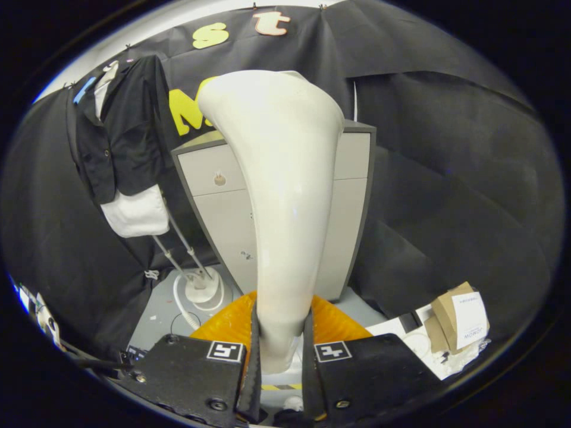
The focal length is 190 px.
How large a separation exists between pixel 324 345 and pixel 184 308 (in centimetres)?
137.9

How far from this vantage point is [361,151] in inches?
16.01

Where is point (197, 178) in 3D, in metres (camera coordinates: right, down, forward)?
(-0.230, -0.108, 0.455)

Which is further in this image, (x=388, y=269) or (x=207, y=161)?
(x=388, y=269)

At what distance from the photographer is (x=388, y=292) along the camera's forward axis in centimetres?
78.6

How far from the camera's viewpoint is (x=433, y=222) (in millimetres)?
513

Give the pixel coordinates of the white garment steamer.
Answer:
(282,196)

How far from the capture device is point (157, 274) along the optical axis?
1299mm

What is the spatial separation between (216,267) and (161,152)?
42.56 inches

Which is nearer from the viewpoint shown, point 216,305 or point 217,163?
point 217,163

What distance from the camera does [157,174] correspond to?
1.585 feet

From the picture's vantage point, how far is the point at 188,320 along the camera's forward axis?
94.3 centimetres

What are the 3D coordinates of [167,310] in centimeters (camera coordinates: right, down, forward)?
(-85.3, 79.7, 100.8)

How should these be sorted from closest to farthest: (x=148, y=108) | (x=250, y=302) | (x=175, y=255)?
(x=250, y=302)
(x=148, y=108)
(x=175, y=255)

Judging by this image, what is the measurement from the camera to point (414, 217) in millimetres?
603

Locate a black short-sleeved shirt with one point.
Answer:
(121, 134)

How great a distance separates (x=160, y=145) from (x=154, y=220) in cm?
28.0

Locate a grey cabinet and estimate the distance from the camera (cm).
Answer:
(222, 201), 50.8 cm

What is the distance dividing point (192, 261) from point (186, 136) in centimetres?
101.9

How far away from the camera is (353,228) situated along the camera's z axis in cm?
57.9
